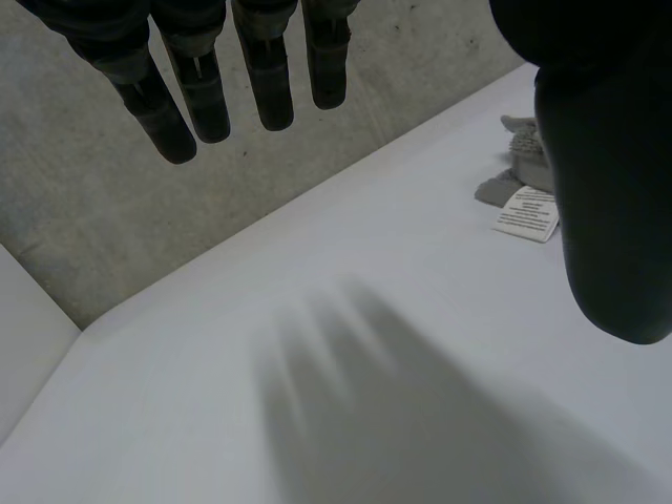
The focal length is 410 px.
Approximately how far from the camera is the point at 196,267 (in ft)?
2.004

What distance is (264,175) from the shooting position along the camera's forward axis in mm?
653

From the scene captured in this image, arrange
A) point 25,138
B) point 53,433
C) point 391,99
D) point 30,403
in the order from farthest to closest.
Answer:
point 391,99
point 25,138
point 30,403
point 53,433

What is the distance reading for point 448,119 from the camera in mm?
639

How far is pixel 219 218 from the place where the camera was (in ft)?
2.139

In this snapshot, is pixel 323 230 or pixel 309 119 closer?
pixel 323 230

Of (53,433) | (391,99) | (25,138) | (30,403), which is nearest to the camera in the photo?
(53,433)

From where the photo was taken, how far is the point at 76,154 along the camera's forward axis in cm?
57.6

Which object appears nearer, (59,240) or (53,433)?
(53,433)

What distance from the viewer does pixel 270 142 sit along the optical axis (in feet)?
2.109

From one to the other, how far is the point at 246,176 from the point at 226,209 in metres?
0.060

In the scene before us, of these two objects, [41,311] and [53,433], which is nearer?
[53,433]

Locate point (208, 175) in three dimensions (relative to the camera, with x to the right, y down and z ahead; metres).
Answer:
(-0.197, -0.122, 0.631)

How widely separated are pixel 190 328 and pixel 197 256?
244mm

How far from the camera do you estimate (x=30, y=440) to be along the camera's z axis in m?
0.381

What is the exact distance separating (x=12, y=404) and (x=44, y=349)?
0.345ft

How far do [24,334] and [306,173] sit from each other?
1.454 feet

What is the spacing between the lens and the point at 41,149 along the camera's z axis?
0.562m

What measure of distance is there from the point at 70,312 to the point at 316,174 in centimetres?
43.5

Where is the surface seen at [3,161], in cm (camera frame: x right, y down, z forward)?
(-45.2, -12.8, 55.4)

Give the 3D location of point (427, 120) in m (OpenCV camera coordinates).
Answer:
(0.154, -0.229, 0.697)

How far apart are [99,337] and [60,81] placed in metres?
0.348

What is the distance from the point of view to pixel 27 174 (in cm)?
56.6
